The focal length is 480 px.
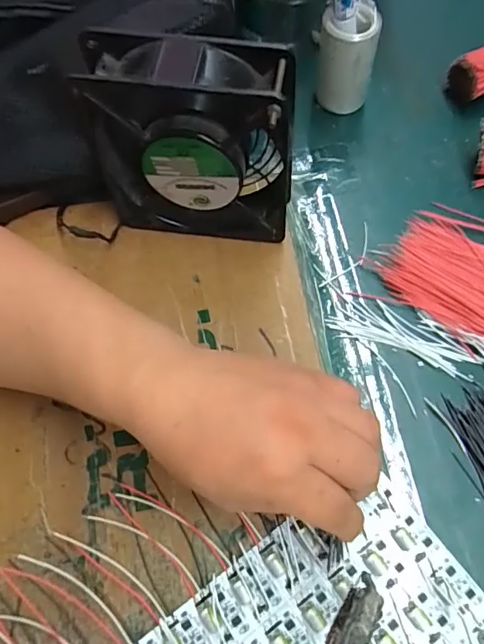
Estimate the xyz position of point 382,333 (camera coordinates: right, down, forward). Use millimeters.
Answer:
(98, 9, 322)

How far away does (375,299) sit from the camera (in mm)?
335

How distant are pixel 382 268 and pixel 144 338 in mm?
185

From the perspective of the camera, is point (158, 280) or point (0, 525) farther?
point (158, 280)

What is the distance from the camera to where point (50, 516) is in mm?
283

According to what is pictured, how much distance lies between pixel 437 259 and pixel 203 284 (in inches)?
6.60

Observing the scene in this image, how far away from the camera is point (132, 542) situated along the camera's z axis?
0.272 m

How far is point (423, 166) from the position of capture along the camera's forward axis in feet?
1.232

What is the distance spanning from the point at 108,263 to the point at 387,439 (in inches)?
9.08

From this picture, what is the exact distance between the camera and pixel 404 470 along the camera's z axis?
0.283m

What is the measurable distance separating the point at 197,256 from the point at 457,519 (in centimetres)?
24.9

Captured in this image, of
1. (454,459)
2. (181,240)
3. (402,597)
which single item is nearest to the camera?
(402,597)

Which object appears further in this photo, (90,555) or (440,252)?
(440,252)

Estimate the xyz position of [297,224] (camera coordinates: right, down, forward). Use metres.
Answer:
(0.043, -0.072, 0.364)

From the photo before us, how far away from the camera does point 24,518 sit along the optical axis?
283 millimetres

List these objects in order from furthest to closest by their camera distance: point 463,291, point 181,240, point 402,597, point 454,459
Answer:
point 181,240, point 463,291, point 454,459, point 402,597

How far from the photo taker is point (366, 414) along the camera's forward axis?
0.236 m

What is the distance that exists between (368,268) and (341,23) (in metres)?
0.172

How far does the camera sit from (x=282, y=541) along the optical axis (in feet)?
0.873

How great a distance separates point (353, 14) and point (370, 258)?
167 mm

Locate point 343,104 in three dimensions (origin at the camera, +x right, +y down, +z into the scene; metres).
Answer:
(0.084, -0.176, 0.405)

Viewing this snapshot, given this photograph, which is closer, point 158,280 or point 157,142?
point 157,142

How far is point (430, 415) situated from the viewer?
29.6 cm
